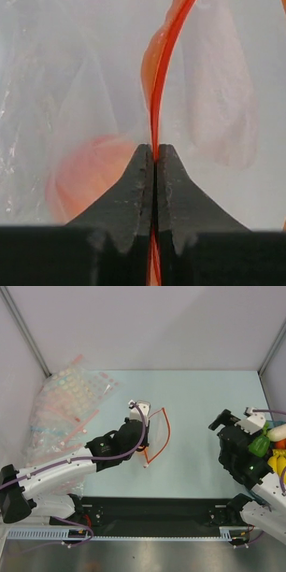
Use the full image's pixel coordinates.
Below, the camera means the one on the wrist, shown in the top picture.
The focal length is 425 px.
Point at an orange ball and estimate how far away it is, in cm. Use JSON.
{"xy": [87, 172], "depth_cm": 33.2}
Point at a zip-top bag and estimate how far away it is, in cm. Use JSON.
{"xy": [60, 60], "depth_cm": 36.1}
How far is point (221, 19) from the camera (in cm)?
38.2
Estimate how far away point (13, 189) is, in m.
0.332
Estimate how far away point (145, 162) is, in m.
0.125
